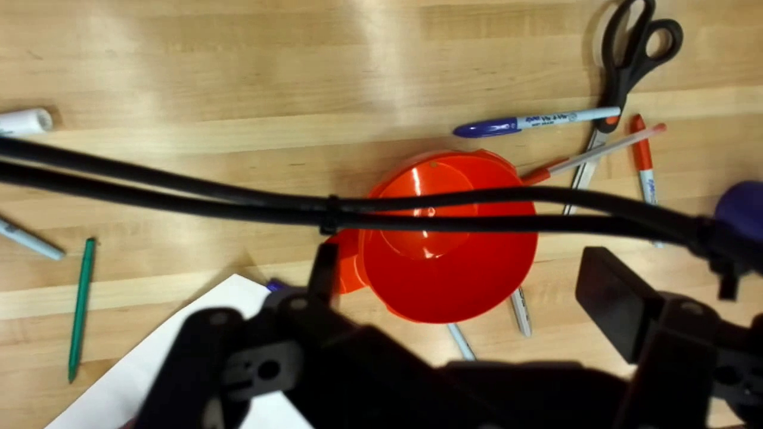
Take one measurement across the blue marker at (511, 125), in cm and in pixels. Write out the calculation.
True size ~ 14.5 cm
Endpoints: (453, 133), (619, 111)
Size in pixels = sqrt((619 - 453)**2 + (133 - 111)**2) = 167 px
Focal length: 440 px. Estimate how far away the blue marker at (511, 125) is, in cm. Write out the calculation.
Distance = focal length * true size / size in pixels = 440 * 14.5 / 167 = 38.2 cm
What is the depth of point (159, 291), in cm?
39.4
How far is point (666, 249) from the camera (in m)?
0.46
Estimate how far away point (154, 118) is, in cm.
34.7
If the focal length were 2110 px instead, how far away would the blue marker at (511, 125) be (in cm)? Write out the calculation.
Distance = focal length * true size / size in pixels = 2110 * 14.5 / 167 = 183.2 cm
